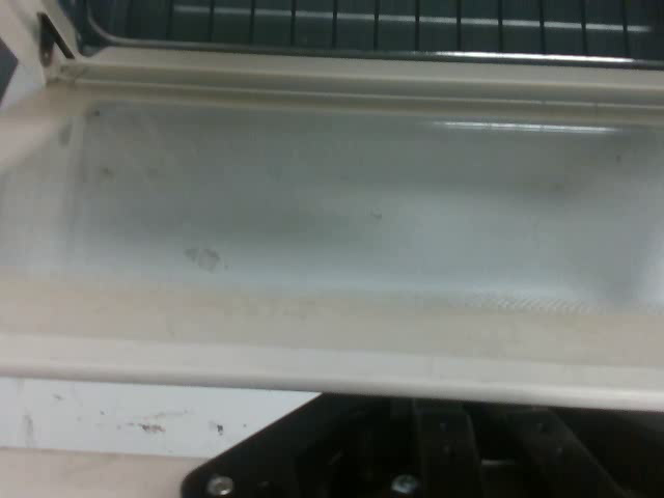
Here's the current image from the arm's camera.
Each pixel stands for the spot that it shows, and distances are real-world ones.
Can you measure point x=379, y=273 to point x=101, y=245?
About 160 mm, straight-line.
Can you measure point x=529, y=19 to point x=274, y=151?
About 173 mm, straight-line.
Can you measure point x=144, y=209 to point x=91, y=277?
About 49 mm, straight-line.
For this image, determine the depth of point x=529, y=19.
Roughly 381 mm.
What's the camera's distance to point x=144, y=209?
Depth: 367 mm.
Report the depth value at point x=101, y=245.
Somewhere near 362 mm.
